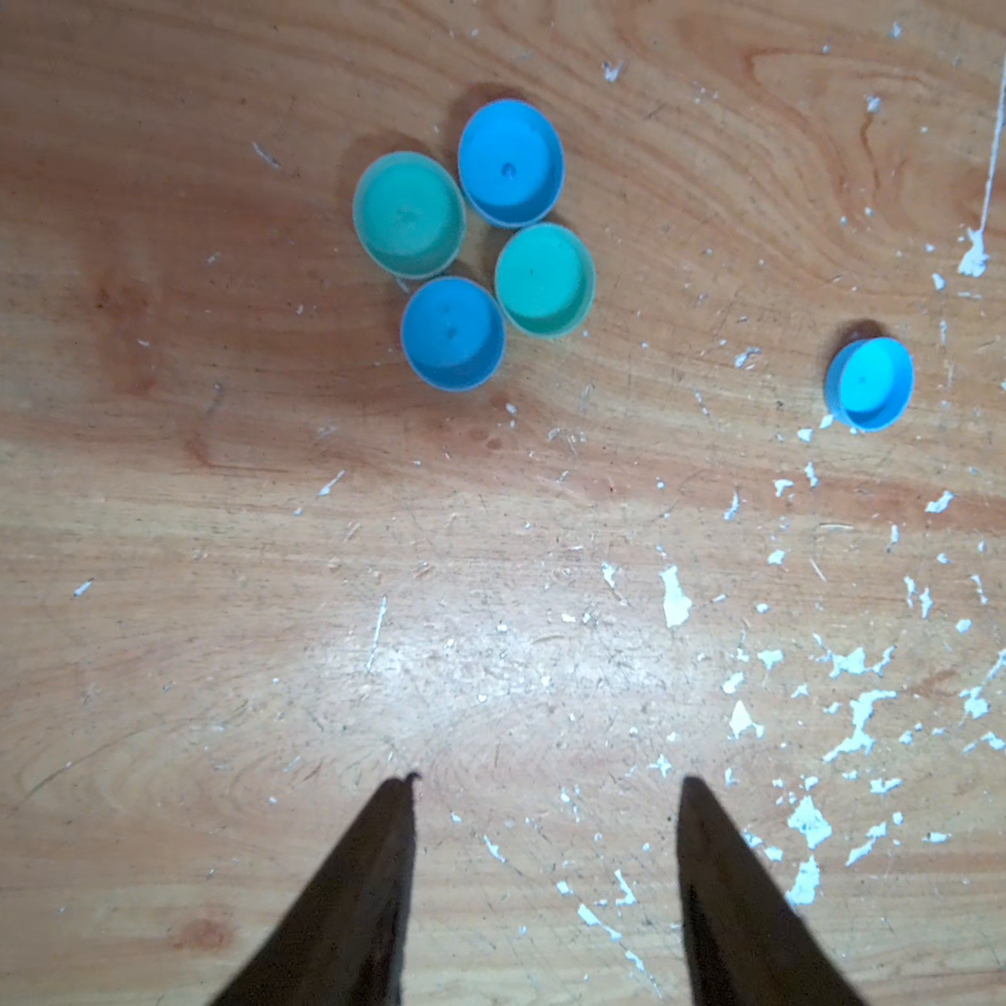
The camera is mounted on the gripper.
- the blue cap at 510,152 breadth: 1.0 inches
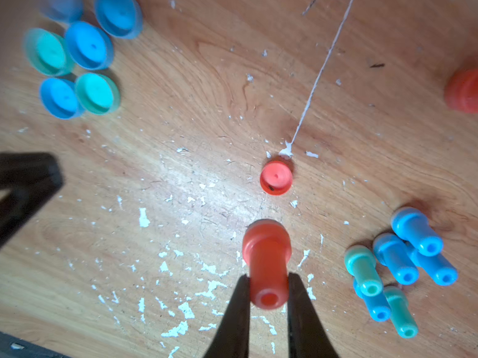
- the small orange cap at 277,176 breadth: 1.0 inches
